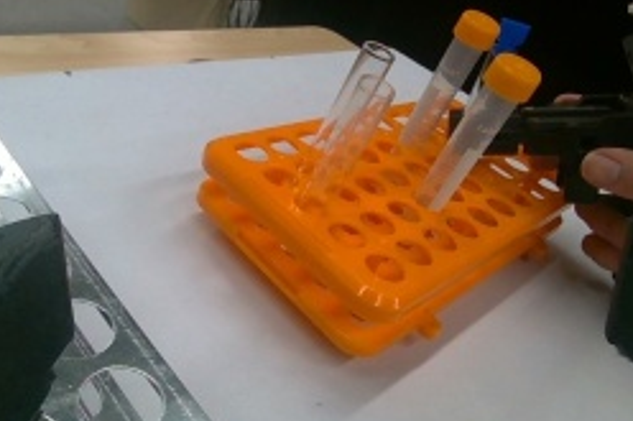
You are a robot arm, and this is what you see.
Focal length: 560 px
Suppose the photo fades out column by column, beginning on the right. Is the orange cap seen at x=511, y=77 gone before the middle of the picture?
yes
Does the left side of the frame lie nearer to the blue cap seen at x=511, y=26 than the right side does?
no
